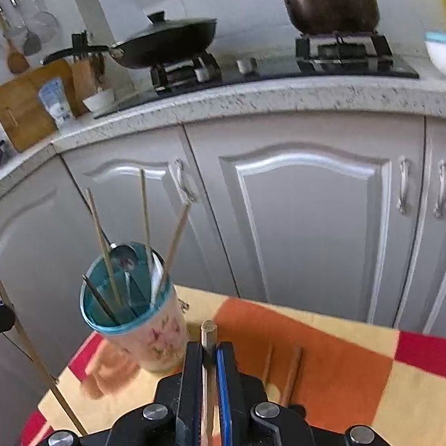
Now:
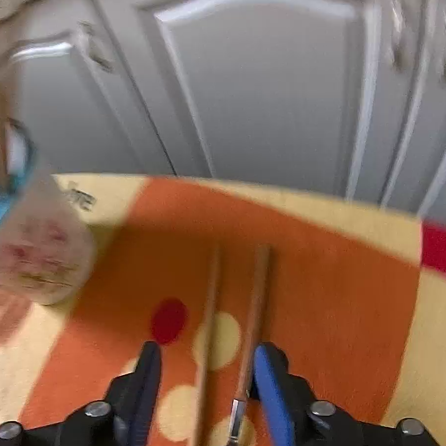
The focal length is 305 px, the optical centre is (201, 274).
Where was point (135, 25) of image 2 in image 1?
[219, 171]
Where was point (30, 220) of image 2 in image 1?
[166, 317]
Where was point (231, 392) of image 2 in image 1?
hidden
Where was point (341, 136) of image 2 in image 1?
[365, 264]
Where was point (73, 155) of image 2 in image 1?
hidden
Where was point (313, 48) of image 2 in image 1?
[344, 200]
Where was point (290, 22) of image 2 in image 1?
[328, 181]
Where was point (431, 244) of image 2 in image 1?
[403, 344]
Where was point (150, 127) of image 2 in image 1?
[221, 249]
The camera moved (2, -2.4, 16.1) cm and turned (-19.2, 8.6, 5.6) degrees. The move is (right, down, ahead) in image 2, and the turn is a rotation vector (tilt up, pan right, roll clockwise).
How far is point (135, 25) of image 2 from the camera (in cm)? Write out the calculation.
In image 1: (219, 171)
Lens distortion: too large to triangulate
Depth by eye ≈ 32.7 cm
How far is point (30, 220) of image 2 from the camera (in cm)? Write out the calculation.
In image 1: (166, 317)
Lens distortion: too large to triangulate
Depth by eye ≈ 17.8 cm
